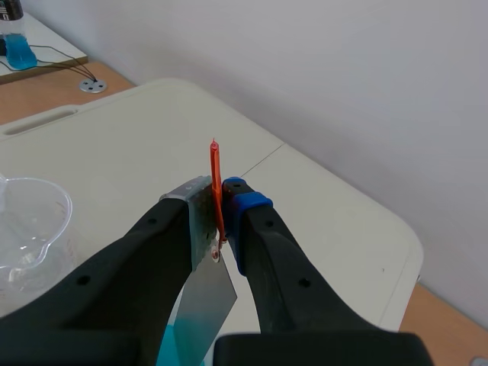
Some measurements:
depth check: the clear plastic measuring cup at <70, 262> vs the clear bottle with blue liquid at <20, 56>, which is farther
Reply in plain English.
Comparing the clear bottle with blue liquid at <20, 56> and the clear plastic measuring cup at <70, 262>, the more distant object is the clear bottle with blue liquid.

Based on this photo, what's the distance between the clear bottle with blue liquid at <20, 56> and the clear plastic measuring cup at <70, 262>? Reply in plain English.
Going straight from the clear bottle with blue liquid at <20, 56> to the clear plastic measuring cup at <70, 262> covers 82.8 cm.

